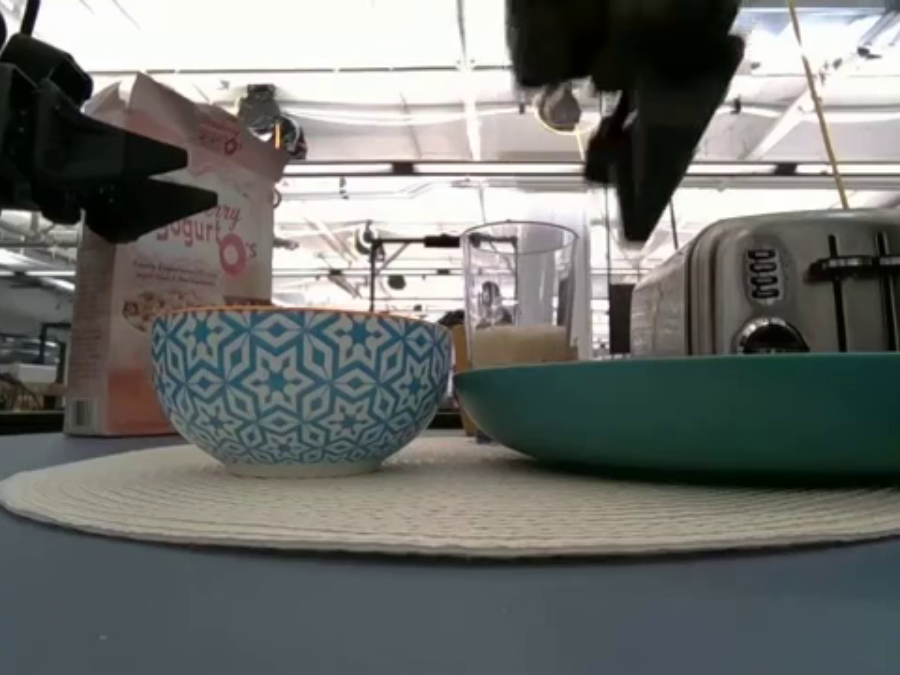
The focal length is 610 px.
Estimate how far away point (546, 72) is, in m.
0.340
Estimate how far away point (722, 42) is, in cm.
26.7
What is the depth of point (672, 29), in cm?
26.5
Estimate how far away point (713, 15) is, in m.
0.258
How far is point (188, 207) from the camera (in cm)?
46.4
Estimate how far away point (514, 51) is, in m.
0.332
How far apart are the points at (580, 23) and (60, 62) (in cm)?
34.4
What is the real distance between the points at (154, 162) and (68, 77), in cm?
11.0
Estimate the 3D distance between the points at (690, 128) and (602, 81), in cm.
9.4
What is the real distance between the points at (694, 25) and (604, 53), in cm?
8.8
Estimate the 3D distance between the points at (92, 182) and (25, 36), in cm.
12.1
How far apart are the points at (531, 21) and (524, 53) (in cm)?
2.3
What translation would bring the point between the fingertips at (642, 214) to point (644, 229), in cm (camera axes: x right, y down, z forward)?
0.6, 0.4, 2.0
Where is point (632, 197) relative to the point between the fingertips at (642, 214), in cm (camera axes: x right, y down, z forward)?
0.2, -1.4, 2.7
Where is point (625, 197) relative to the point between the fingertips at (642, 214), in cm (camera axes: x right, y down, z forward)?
-0.2, -1.4, 2.7
